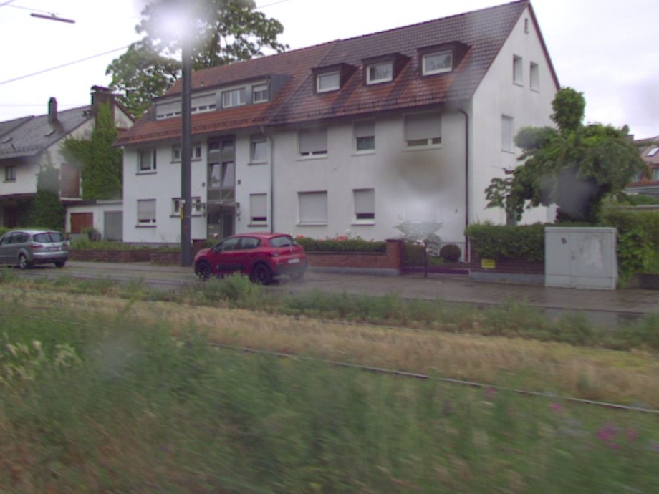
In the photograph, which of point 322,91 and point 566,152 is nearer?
point 566,152

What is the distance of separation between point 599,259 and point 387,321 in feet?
27.2

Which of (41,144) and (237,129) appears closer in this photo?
(237,129)

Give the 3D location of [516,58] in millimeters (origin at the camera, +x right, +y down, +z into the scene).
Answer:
(7698, -7577, 29456)

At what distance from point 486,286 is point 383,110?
1047cm

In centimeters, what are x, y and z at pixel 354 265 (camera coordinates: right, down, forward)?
(82, 58, 2373)

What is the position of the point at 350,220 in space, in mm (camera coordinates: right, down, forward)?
(881, -1058, 30042)

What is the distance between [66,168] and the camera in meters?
47.0

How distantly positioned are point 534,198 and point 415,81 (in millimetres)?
9339

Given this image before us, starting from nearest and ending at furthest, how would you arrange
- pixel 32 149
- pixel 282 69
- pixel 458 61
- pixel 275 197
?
pixel 458 61 < pixel 275 197 < pixel 282 69 < pixel 32 149

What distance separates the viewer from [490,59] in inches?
1084

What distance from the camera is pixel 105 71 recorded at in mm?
62328

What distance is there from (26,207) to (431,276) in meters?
33.6

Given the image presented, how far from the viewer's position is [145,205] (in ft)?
129

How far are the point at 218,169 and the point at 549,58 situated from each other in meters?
16.6

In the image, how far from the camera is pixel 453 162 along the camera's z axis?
2694 cm

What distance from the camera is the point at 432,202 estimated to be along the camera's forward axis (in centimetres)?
2775

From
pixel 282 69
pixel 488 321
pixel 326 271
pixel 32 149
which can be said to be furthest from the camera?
pixel 32 149

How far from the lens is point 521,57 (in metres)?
29.8

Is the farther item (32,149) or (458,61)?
(32,149)

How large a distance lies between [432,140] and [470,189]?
2614mm

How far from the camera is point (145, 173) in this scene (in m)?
39.2

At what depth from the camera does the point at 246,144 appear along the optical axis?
34.0 m
